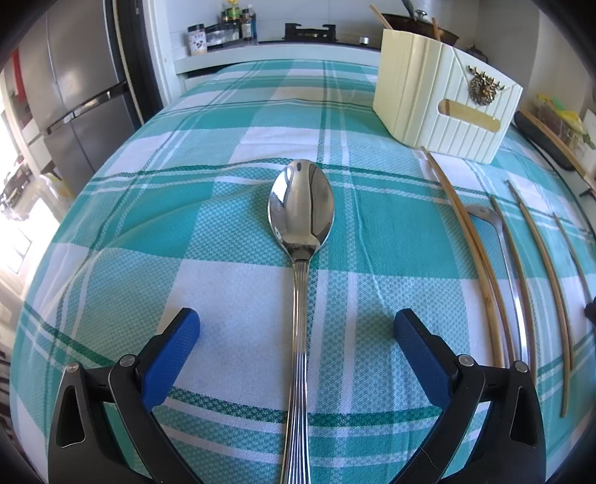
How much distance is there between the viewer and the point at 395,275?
4.84 inches

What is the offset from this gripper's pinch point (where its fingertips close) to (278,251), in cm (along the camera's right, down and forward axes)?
(-1.0, -3.2, 0.2)

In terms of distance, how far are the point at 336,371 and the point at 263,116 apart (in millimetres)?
265

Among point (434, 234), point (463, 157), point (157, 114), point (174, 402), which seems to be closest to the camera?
point (174, 402)

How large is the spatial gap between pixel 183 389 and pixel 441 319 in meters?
0.14

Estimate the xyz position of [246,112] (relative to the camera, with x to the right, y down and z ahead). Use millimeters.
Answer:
(-63, -170, 252)

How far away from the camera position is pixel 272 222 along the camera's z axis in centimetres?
13.6

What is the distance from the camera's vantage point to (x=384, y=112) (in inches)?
8.92

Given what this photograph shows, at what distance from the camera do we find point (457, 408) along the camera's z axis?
4.1cm

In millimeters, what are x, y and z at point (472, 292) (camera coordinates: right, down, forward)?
(113, 30, 114)

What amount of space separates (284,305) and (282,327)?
1.1cm

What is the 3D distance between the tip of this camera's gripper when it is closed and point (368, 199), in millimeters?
90

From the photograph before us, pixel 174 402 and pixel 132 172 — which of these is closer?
pixel 174 402

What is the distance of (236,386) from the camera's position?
8.9 cm

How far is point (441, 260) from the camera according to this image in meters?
0.13

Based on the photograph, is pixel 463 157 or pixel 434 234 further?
pixel 463 157

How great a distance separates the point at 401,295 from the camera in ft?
0.38

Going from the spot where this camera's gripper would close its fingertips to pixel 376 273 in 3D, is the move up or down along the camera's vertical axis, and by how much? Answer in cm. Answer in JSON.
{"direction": "up", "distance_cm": 2.0}

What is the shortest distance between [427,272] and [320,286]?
2.66 inches

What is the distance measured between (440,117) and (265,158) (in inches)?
7.09

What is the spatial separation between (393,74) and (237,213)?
0.22m

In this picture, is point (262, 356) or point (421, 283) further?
point (421, 283)

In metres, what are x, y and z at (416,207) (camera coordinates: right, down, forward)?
(0.090, -0.029, 0.154)

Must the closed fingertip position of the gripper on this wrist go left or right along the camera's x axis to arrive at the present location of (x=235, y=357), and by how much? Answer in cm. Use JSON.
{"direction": "left", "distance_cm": 2.8}

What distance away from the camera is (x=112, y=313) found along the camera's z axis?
4.14 inches

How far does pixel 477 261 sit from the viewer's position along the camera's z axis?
12.2cm

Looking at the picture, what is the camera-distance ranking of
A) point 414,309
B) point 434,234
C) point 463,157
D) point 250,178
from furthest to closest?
point 463,157 → point 250,178 → point 434,234 → point 414,309
